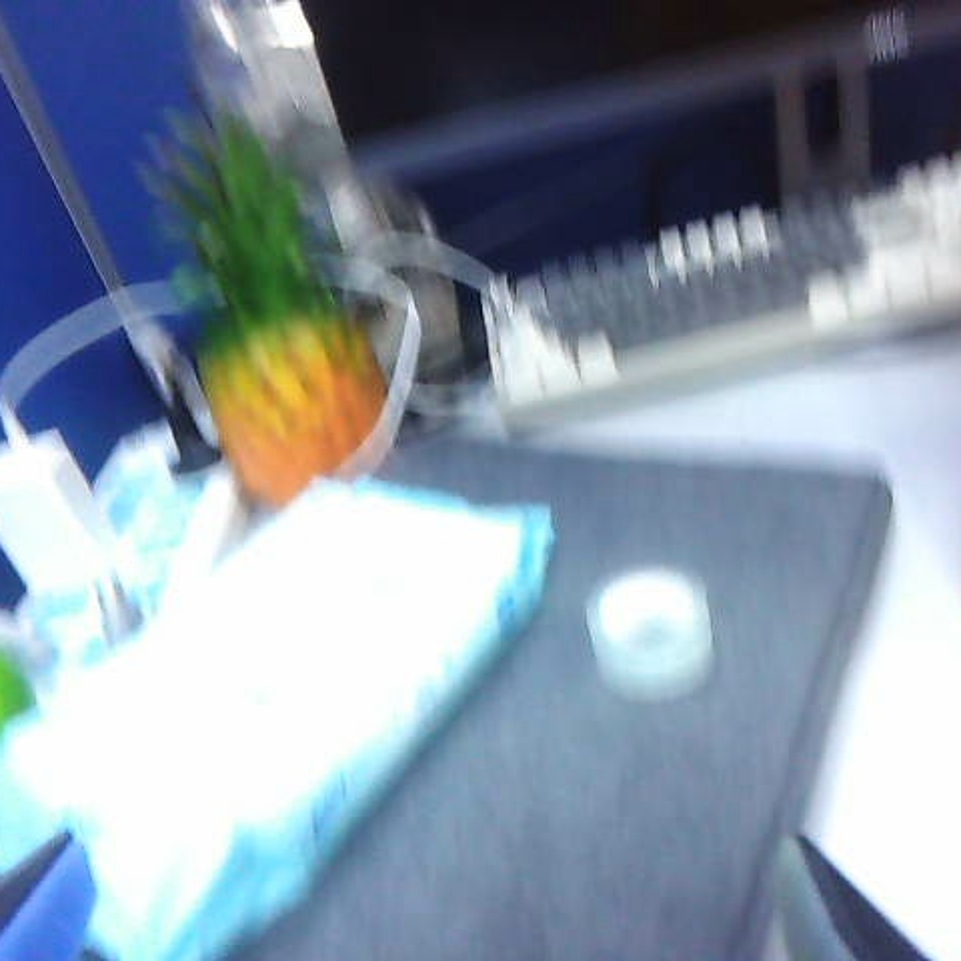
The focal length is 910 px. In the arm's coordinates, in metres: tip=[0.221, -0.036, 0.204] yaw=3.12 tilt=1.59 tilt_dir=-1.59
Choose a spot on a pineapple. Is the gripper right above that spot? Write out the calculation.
Pineapple: at (283, 381)
Spot straight below the gripper: below the picture
Offset right in the picture: about -0.145 m
Offset up in the picture: about 0.393 m
Picture right, in the arm's axes = (cos(yaw), sin(yaw)) = (cos(3.12), sin(3.12)) = (-1.000, 0.022)
Picture up, in the arm's axes = (-sin(yaw), cos(yaw)) = (-0.022, -1.000)
Move = offset right * picture right + offset up * picture up = -0.145 * (-1.000, 0.022) + 0.393 * (-0.022, -1.000) = (0.136, -0.396) m
Target = tip + move = (0.221, -0.036) + (0.136, -0.396) = (0.357, -0.432) m
Length of the move = sqrt(0.136^2 + (-0.396)^2) = 0.419 m
Lined up (within 0.02 m)? 0.419 >= 0.02, so no
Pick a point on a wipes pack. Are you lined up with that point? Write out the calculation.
Wipes pack: at (261, 701)
Spot straight below the gripper: below the picture
Offset right in the picture: about -0.114 m
Offset up in the picture: about 0.175 m
Picture right, in the arm's axes = (cos(yaw), sin(yaw)) = (cos(3.12), sin(3.12)) = (-1.000, 0.022)
Picture up, in the arm's axes = (-sin(yaw), cos(yaw)) = (-0.022, -1.000)
Move = offset right * picture right + offset up * picture up = -0.114 * (-1.000, 0.022) + 0.175 * (-0.022, -1.000) = (0.110, -0.178) m
Target = tip + move = (0.221, -0.036) + (0.110, -0.178) = (0.331, -0.214) m
Length of the move = sqrt(0.110^2 + (-0.178)^2) = 0.209 m
Lined up (within 0.02 m)? 0.209 >= 0.02, so no
